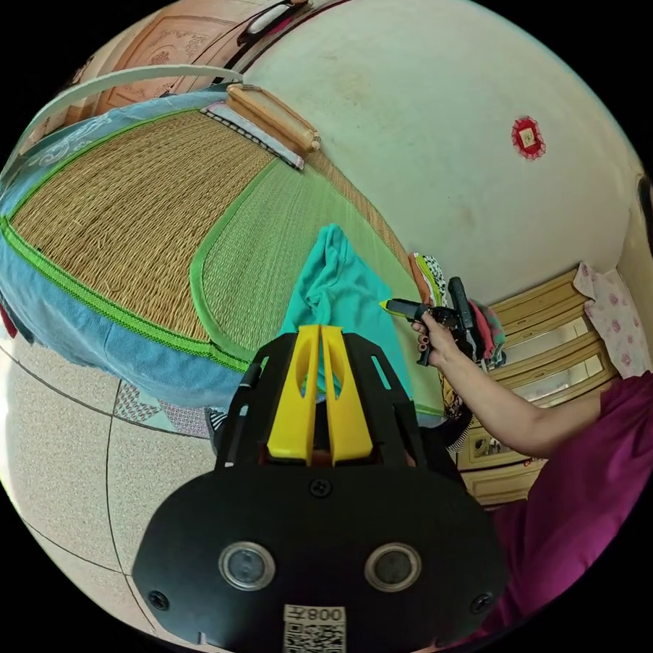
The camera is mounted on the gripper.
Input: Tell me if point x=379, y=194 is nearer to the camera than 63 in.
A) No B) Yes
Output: B)
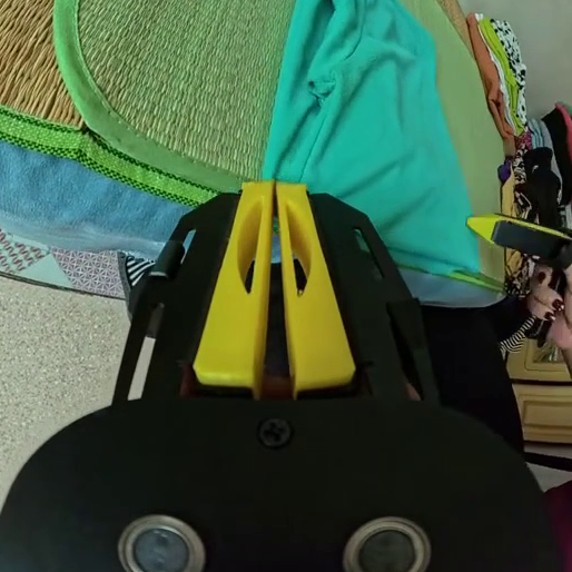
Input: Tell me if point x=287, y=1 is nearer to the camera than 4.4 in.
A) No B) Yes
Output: A)
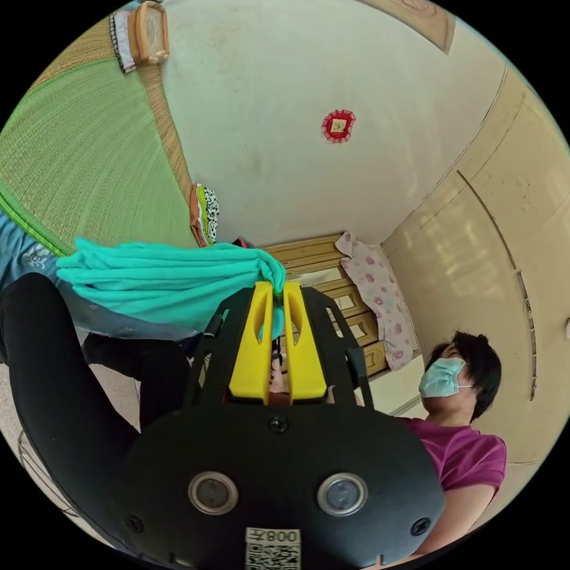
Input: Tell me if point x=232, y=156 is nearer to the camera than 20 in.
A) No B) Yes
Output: A)
